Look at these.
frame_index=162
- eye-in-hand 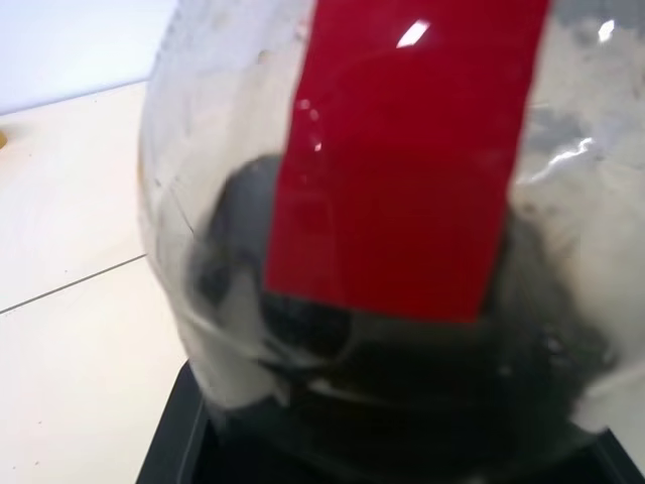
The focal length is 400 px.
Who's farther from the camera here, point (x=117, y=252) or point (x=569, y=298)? Point (x=117, y=252)
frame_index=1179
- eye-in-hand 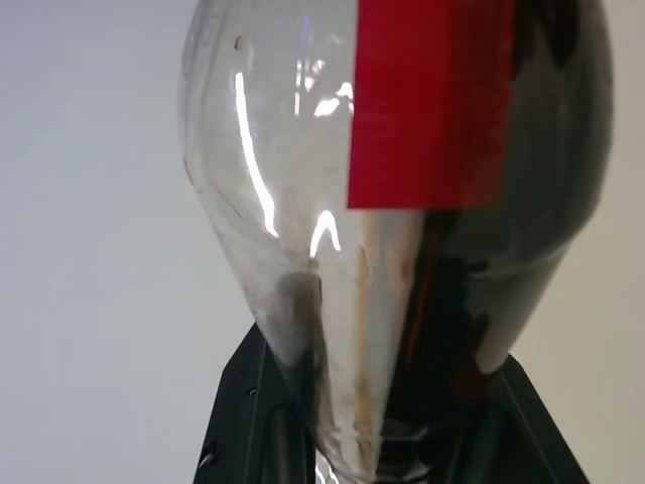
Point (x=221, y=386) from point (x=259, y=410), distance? 0.9 centimetres
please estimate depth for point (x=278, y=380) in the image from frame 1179 6.5 centimetres
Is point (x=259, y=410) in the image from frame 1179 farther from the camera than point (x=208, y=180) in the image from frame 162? No
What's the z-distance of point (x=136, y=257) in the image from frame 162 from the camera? 24.8 centimetres
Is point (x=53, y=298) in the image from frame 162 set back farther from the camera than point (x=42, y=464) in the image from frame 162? Yes
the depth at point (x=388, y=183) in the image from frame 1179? 12.9 centimetres
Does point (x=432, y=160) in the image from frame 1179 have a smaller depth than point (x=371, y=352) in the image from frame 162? No
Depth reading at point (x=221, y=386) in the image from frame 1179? 6.6 centimetres
